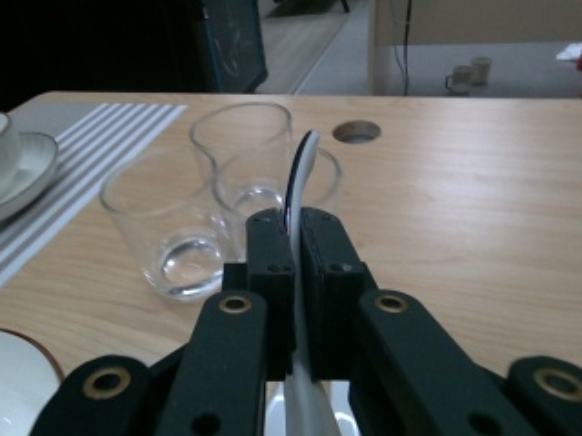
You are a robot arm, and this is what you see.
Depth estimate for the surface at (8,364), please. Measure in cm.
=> About 14.9cm
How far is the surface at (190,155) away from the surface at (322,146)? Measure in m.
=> About 0.156m
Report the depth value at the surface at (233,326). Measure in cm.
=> About 6.3cm
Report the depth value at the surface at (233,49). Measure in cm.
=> About 179.3cm
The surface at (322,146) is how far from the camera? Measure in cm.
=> About 40.5cm
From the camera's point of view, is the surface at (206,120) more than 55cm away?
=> No
